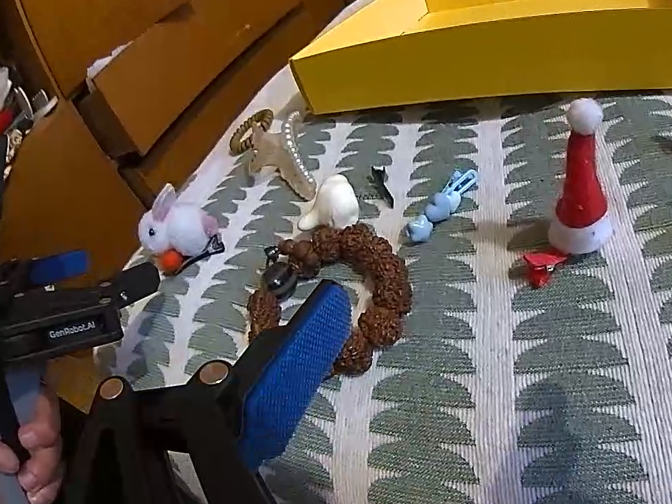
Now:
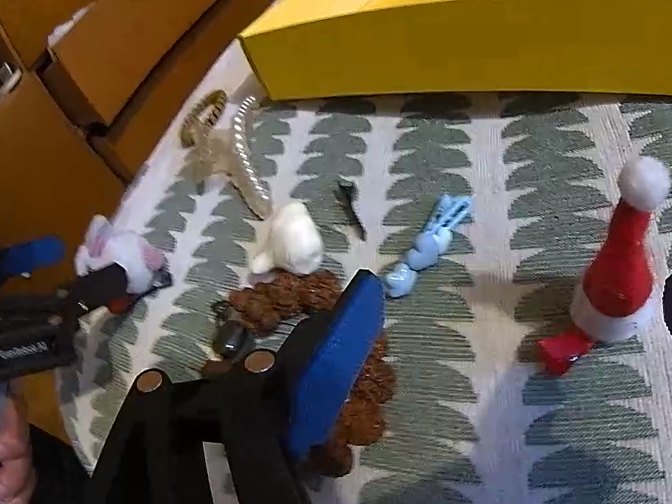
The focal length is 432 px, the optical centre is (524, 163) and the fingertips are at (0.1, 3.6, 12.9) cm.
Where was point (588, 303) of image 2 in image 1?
[558, 222]
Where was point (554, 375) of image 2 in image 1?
[537, 286]
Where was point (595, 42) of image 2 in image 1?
[569, 51]
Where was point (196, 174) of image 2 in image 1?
[247, 170]
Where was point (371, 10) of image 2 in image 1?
[400, 35]
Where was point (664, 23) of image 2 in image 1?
[622, 31]
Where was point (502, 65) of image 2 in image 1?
[500, 75]
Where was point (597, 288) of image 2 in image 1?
[563, 208]
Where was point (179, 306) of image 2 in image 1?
[230, 264]
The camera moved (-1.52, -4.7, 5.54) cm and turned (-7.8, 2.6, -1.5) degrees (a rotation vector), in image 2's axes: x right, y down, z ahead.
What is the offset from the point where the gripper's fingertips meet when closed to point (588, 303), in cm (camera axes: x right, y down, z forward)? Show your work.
In image 1: (558, 222)
Lens distortion: small
With the camera's turn undone = (558, 222) rotated by (7.8, -2.6, 1.5) degrees = (537, 163)
Parallax in y = 163 − 303 = -140 px
Pixels from centre = 163 − 163 = 0 px
Depth = (focal length × move down − pixels from centre × move ahead) / parallax = (432 × (-4.7) − 0 × 5.54) / (-140) = (-2030.4 − 0) / (-140) = -2030.4 / (-140) = 14.5 cm
Right of the camera ≈ 2.2 cm
Down from the camera ≈ 4.9 cm
From the fingertips = (right, down, depth) − fingertips = (2.2, 4.9, 14.5) − (0.1, 3.6, 12.9) = (2.1, 1.3, 1.6) cm
Would closing now pinch that exact spot? maybe
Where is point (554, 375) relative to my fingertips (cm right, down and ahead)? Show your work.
In image 1: (537, 286)
Lens distortion: too large to triangulate
Estimated depth ≈ 14.3 cm
Right of the camera ≈ 1.1 cm
Down from the camera ≈ 7.7 cm
From the fingertips = (right, down, depth) − fingertips = (1.1, 7.7, 14.3) − (0.1, 3.6, 12.9) = (1.0, 4.1, 1.4) cm
Would closing now pinch that exact spot? no
